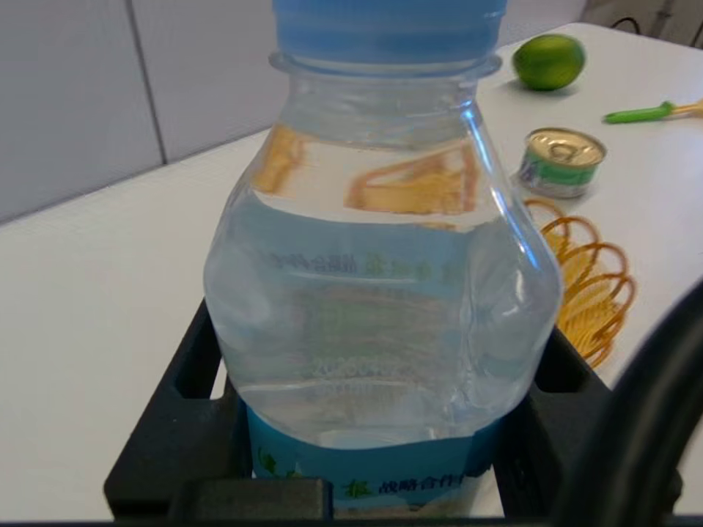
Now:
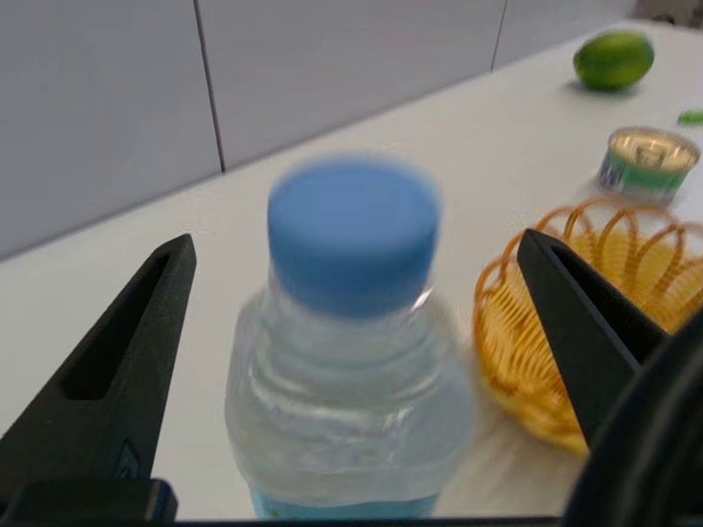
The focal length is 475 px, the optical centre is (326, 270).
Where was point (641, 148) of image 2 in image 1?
[554, 147]
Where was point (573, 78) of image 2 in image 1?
[514, 78]
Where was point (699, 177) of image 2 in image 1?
[610, 172]
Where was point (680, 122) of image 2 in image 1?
[604, 121]
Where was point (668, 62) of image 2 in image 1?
[603, 65]
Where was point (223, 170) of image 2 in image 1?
[164, 163]
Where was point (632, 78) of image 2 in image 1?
[565, 80]
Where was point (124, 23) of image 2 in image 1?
[57, 19]
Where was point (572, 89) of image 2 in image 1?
[512, 89]
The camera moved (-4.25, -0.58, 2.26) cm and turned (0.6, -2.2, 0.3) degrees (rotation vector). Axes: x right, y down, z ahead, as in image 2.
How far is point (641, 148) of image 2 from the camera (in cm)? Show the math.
In image 1: (554, 147)
Lens distortion: small
Corrected for the turn = (554, 147) rotated by (-0.6, 2.2, -0.3) degrees = (576, 149)
Parallax in x = 576 − 641 = -65 px
Pixels from centre = 576 − 326 = 250 px
Depth = (focal length × move right − pixels from centre × move ahead) / parallax = (475 × (-4.25) − 250 × 2.26) / (-65) = (-2018.75 − 565) / (-65) = -2583.75 / (-65) = 39.8 cm
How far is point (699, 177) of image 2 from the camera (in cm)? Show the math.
In image 1: (610, 172)
Lens distortion: small
Corrected for the turn = (610, 172) rotated by (-0.6, 2.2, -0.3) degrees = (634, 173)
Parallax in x = 634 − 699 = -65 px
Pixels from centre = 634 − 326 = 308 px
Depth = (focal length × move right − pixels from centre × move ahead) / parallax = (475 × (-4.25) − 308 × 2.26) / (-65) = (-2018.75 − 696.08) / (-65) = -2714.83 / (-65) = 41.8 cm
